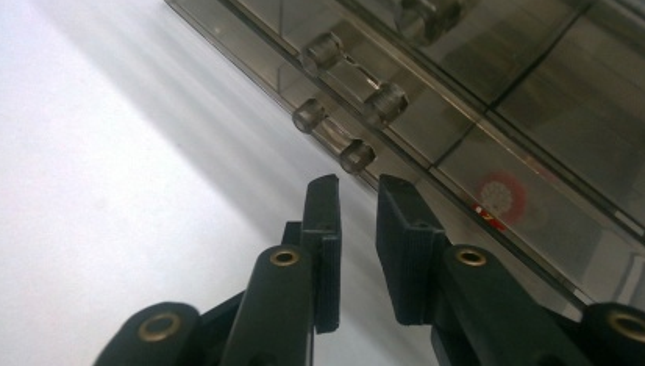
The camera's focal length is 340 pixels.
1. checking depth order, point column 330, row 236 or the red round sticker seen at column 500, row 196 nearer the camera? Reply in plain English.
It's point column 330, row 236.
2. Between point column 11, row 58 and point column 219, row 326, which is further from where the shot was taken? Reply in plain English.
Point column 11, row 58, by depth.
3. Estimate the distance from the camera to point column 47, row 215. In inches, please. Reply in plain English.
Point column 47, row 215 sits about 5.0 in away.
4. how far is the red round sticker seen at column 500, row 196 from point column 289, row 280 in real life
In inches, please. Reply in plain English.
My estimate is 2.8 in.
5. How much distance separates the camera from point column 289, row 280? In inches, please. Reply in plain English.
Maybe 2.4 in.
6. Find the distance between point column 330, row 236 and point column 219, row 326. In inches, please. Reply in plain English.
Best guess: 1.1 in.
7. what depth is point column 175, row 108 at
In inches, please. Reply in plain English.
Estimated at 5.9 in.
